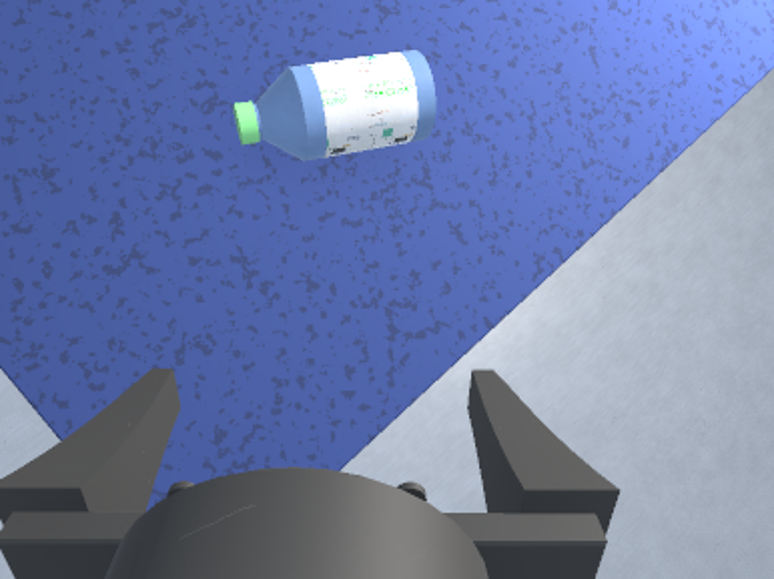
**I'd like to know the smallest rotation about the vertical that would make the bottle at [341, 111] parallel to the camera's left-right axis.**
16°

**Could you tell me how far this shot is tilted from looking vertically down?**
17°

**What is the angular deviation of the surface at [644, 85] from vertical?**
90°

